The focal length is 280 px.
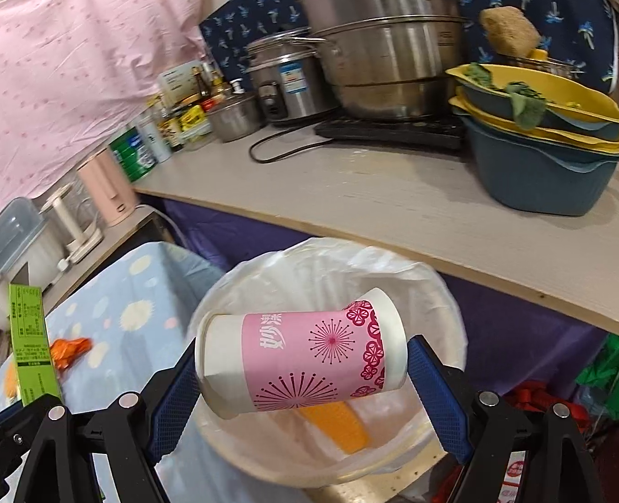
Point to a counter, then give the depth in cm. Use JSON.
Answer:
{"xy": [376, 197], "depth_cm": 34.6}

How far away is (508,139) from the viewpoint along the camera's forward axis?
0.667 ft

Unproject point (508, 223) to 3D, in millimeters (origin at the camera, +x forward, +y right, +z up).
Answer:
(253, 215, 33)

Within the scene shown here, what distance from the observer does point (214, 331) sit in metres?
0.106

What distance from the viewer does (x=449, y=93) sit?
0.372 meters

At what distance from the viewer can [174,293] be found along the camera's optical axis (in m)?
0.397

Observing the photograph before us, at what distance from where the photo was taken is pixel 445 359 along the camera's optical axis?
0.609 ft

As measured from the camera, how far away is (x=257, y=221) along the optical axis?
1.801 feet

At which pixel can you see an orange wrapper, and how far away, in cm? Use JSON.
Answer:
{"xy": [339, 427], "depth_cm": 35.0}

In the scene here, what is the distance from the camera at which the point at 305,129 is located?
2.140 ft

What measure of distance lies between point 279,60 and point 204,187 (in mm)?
352

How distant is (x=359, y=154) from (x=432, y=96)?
162 mm

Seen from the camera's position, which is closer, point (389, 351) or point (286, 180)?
point (389, 351)

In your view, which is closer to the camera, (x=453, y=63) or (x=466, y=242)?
(x=466, y=242)

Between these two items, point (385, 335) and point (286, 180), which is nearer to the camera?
point (385, 335)

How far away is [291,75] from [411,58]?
34.7 cm

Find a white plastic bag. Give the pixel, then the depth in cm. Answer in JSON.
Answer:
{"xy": [427, 289], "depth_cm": 23.7}

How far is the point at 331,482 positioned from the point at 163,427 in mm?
137

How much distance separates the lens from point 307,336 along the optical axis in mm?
106

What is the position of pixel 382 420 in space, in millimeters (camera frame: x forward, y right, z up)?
(331, 100, -230)
